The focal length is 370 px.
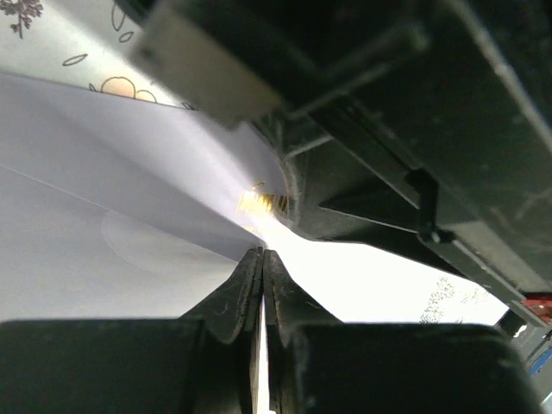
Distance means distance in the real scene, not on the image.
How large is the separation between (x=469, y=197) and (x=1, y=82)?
0.379 feet

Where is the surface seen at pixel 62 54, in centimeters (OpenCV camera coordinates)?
(-5.9, -4.2, 10.1)

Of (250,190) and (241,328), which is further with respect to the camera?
(250,190)

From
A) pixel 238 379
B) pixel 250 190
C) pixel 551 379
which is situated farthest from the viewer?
pixel 551 379

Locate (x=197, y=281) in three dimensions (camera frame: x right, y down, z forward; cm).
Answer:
(-3.1, 3.0, 14.6)

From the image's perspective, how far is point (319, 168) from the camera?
0.095m

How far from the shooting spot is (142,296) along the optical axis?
0.139 meters

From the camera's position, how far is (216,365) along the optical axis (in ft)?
0.151

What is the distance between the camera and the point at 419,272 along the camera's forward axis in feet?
0.653

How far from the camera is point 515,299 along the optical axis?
6.7cm

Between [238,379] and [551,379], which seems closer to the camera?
[238,379]

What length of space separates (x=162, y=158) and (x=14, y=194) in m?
0.045

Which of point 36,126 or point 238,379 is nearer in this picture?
point 238,379

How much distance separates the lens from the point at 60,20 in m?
0.098

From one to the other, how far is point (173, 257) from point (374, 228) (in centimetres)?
7.3

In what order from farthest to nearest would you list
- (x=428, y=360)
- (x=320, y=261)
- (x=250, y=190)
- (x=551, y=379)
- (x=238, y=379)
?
(x=551, y=379) → (x=320, y=261) → (x=250, y=190) → (x=238, y=379) → (x=428, y=360)

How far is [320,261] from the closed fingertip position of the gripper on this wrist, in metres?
0.032

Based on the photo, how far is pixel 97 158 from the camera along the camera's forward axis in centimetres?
11.4

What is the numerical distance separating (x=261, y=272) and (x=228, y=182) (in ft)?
0.120

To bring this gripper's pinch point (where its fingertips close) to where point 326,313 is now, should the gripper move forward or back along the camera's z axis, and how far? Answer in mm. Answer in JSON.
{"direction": "back", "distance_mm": 65}

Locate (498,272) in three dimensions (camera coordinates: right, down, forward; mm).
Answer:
(37, 11, 62)

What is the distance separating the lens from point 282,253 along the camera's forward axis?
15.7cm

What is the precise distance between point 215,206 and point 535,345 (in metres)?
0.295

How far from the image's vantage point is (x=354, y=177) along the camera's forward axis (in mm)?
94

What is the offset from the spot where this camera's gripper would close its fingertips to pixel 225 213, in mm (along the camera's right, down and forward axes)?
(-14, -18, -10)

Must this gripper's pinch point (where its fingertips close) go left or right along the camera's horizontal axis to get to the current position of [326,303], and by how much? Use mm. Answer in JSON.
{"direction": "right", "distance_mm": 30}

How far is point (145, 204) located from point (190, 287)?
0.040 meters
